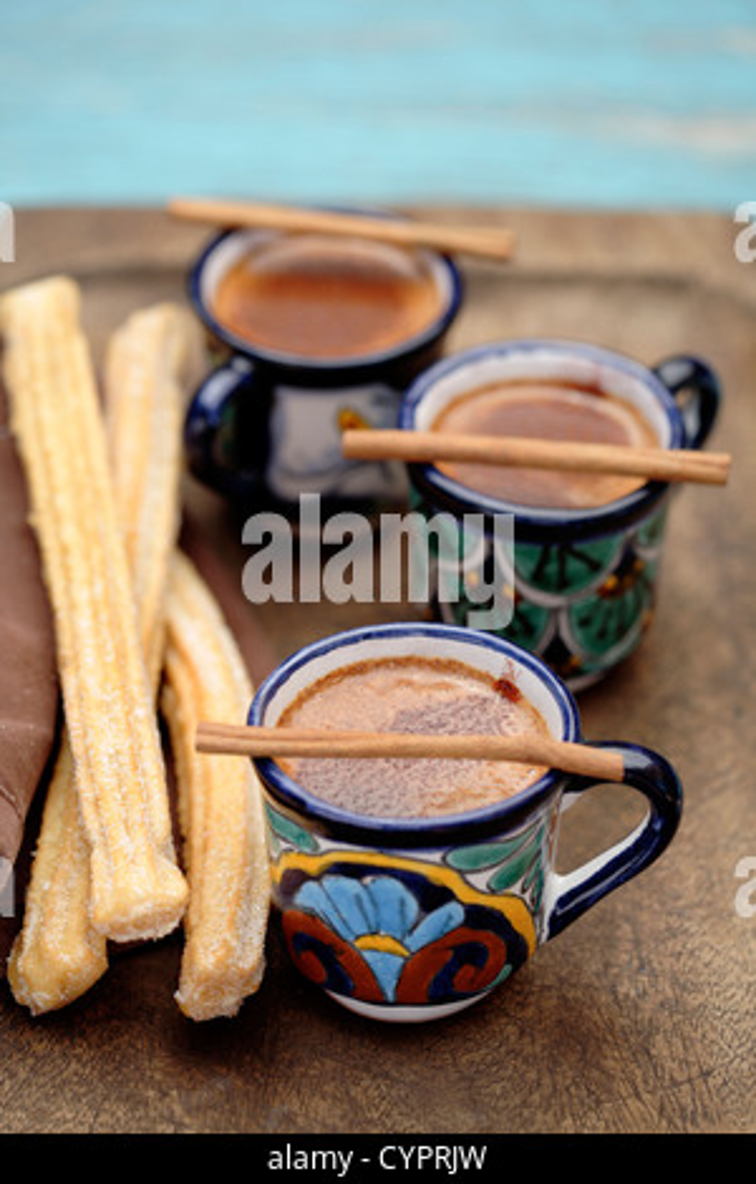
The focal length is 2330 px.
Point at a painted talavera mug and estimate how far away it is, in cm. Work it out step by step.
Location: (437, 867)
Edges: (286, 933), (638, 746)
Span in pixels = sqrt((638 - 286)^2 + (933 - 746)^2) = 399 px
Physical span ≈ 9.1 cm
Distance = focal length * physical span / span in pixels = 2330 * 9.1 / 399 = 53.1 cm
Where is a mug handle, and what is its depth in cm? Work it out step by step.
Location: (626, 850)
Edges: (548, 938), (666, 762)
Span in pixels = sqrt((666 - 548)^2 + (938 - 762)^2) = 212 px
Physical span ≈ 5.0 cm
Distance = focal length * physical span / span in pixels = 2330 * 5.0 / 212 = 55.0 cm
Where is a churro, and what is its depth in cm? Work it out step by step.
Location: (212, 804)
Edges: (177, 552), (233, 1011)
Span in pixels = sqrt((233 - 177)^2 + (1011 - 552)^2) = 462 px
Physical span ≈ 11.5 cm
Distance = focal length * physical span / span in pixels = 2330 * 11.5 / 462 = 58.0 cm
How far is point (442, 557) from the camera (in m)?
0.623
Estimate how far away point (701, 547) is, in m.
0.707
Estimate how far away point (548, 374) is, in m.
0.666
